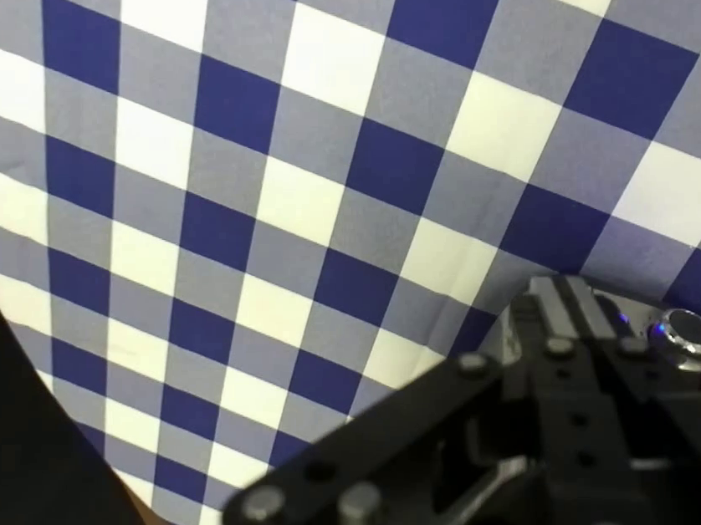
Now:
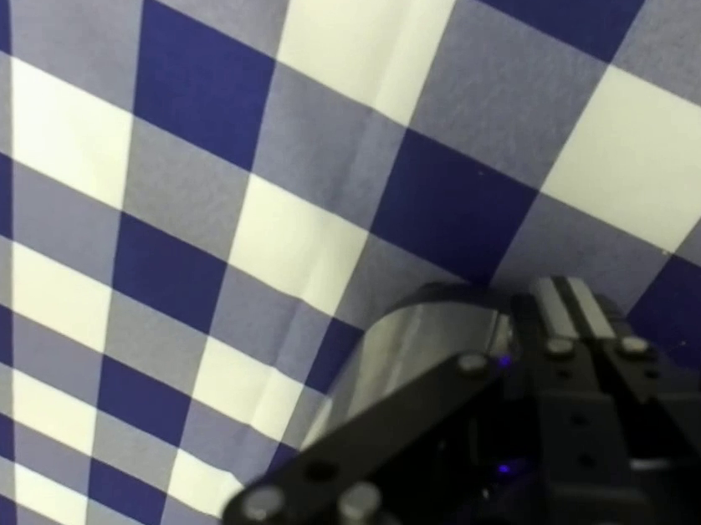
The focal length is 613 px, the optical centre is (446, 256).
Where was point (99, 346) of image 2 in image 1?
[297, 343]
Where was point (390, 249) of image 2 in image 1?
[512, 258]
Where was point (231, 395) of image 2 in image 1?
[392, 370]
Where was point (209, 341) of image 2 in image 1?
[380, 331]
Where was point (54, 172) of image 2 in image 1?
[283, 225]
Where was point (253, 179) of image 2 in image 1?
[422, 220]
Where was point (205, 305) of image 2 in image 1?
[380, 306]
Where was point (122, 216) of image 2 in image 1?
[328, 250]
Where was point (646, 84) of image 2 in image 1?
[673, 150]
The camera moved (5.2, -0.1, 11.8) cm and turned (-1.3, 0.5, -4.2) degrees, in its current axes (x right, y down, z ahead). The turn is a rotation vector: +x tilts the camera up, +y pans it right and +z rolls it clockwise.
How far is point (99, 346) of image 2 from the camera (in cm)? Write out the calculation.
In image 1: (297, 343)
Lens distortion: small
Corrected for the turn = (297, 343) rotated by (1.3, -0.5, 4.2) degrees = (286, 318)
Shift in x = 286 - 99 = 187 px
Pixels from centre = 286 - 446 = -160 px
Depth = (focal length * move right - pixels from centre * move ahead) / shift = (613 * 5.2 - (-160) * 11.8) / 187 = (3187.6 - (-1888)) / 187 = 5075.6 / 187 = 27.1 cm
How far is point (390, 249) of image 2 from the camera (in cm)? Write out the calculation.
In image 1: (512, 258)
Lens distortion: small
Corrected for the turn = (512, 258) rotated by (1.3, -0.5, 4.2) degrees = (507, 249)
Shift in x = 507 - 390 = 117 px
Pixels from centre = 507 - 446 = 61 px
Depth = (focal length * move right - pixels from centre * move ahead) / shift = (613 * 5.2 - 61 * 11.8) / 117 = (3187.6 - 719.8) / 117 = 2467.8 / 117 = 21.1 cm
